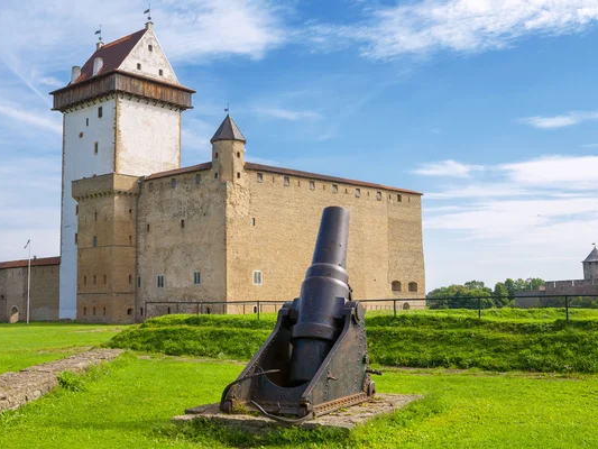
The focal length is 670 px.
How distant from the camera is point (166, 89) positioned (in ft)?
138

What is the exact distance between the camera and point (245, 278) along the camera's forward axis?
112 ft

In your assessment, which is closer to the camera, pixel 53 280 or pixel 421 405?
pixel 421 405

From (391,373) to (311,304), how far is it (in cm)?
606

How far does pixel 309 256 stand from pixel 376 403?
1160 inches

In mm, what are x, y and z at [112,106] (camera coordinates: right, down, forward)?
(-11157, -7090, 39799)

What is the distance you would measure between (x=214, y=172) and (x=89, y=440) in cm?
2775

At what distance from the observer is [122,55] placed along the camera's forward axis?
135 feet

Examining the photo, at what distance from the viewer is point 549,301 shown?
47227mm

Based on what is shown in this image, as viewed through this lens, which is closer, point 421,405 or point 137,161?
point 421,405

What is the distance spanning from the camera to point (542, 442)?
6.66 m

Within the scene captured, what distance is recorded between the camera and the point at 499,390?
1037cm

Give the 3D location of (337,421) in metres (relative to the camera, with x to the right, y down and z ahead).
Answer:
(0.38, 1.97, 6.67)

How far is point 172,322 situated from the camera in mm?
21138

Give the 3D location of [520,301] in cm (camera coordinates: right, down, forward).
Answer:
(1640, 570, 4968)

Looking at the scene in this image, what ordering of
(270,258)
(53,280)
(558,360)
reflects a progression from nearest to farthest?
(558,360), (270,258), (53,280)

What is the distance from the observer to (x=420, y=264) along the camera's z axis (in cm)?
4439

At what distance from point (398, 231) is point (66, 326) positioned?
69.2ft

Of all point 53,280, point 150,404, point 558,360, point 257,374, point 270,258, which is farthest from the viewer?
point 53,280

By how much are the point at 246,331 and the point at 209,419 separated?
36.6ft

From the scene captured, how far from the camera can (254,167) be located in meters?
34.9

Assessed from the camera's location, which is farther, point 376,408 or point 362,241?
point 362,241

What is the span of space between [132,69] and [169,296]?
48.3 feet
